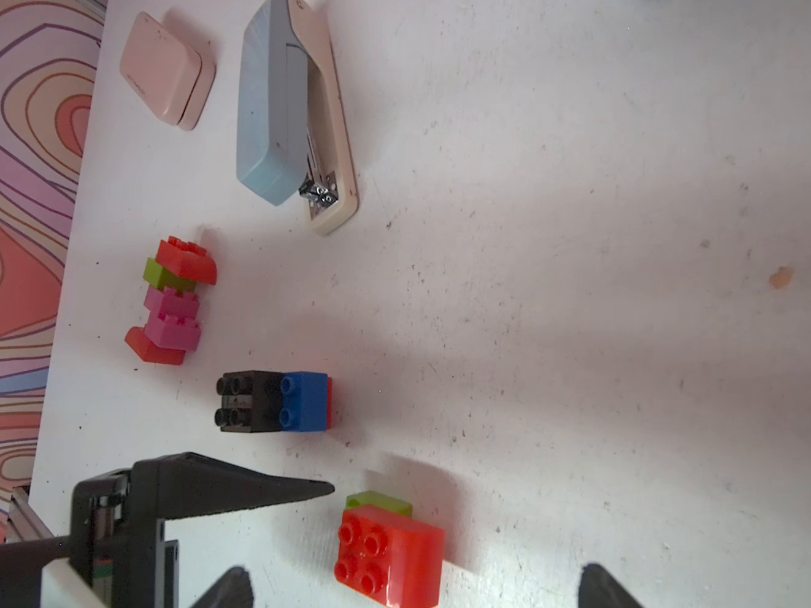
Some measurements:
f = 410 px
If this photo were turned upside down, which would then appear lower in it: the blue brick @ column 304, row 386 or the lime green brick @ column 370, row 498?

The blue brick

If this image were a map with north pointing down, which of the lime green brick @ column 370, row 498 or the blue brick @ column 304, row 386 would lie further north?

The lime green brick

